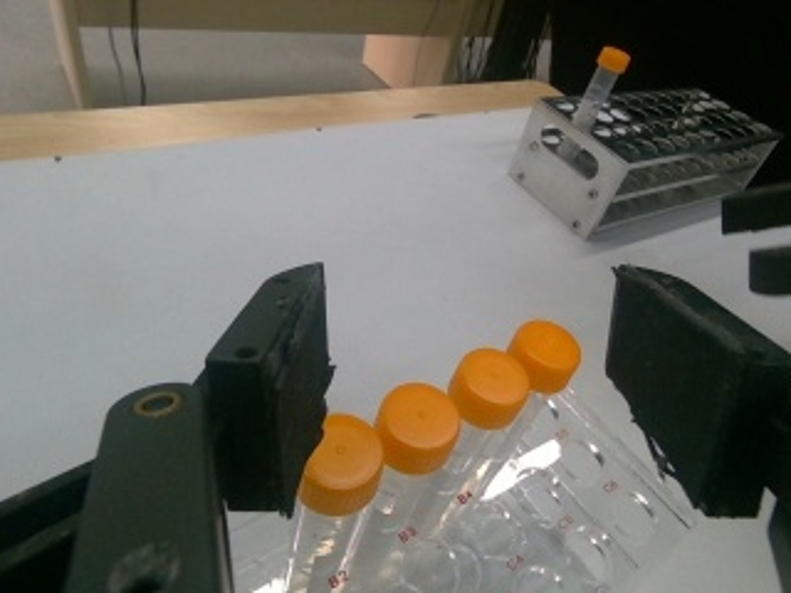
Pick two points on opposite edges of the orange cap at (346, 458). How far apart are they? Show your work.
Actual span: about 2.3 cm
Opposite edges: (328, 515), (360, 419)
Span in the image = sqrt((360 - 328)^2 + (515 - 419)^2) = 101 px
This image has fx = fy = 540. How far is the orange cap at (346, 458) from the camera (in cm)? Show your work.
Distance from the camera = focal length * actual span / span in the image = 540 * 2.3 / 101 = 12.3 cm
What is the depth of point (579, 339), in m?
0.35
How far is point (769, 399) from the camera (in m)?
0.07
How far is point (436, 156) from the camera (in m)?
0.48
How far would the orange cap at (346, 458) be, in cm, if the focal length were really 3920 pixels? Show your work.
Distance from the camera = focal length * actual span / span in the image = 3920 * 2.3 / 101 = 89.3 cm
